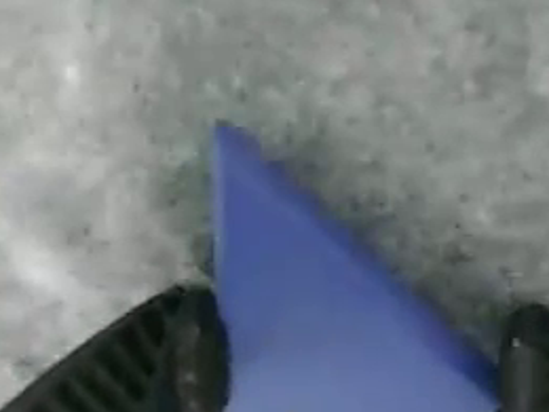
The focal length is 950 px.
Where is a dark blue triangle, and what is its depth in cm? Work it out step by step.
Pixel: (357, 383)
Edges: (232, 363), (477, 352)
Span in pixels = sqrt((477 - 232)**2 + (363 - 352)**2) = 245 px
True span ~ 2.9 cm
Depth = focal length * true span / span in pixels = 950 * 2.9 / 245 = 11.2 cm
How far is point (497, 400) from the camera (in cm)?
11.2
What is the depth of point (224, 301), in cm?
11.1
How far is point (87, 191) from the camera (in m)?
0.11
